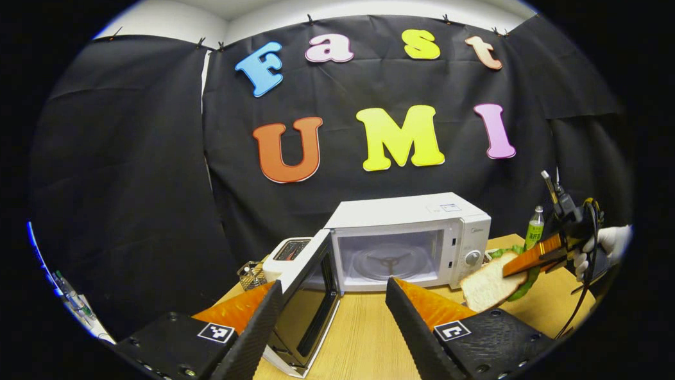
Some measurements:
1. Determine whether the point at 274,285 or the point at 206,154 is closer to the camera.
point at 274,285
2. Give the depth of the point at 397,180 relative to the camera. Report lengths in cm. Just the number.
80.1
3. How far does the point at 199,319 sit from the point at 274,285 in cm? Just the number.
6.7
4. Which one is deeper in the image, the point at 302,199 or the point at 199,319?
point at 302,199
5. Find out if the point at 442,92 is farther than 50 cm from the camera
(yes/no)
Yes
